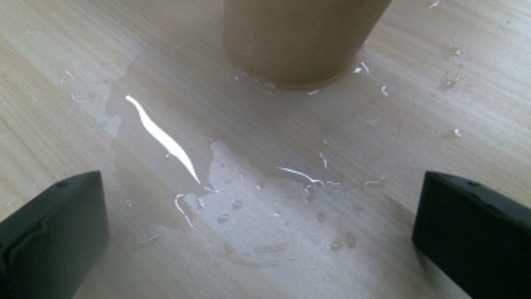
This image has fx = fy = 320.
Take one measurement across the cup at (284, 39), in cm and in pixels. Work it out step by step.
True size ≈ 4.9 cm
Edges: (225, 39), (364, 39)
Size in the image = 364 − 225 = 139 px
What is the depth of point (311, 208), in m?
0.100
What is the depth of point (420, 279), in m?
0.091
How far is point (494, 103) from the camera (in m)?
0.119
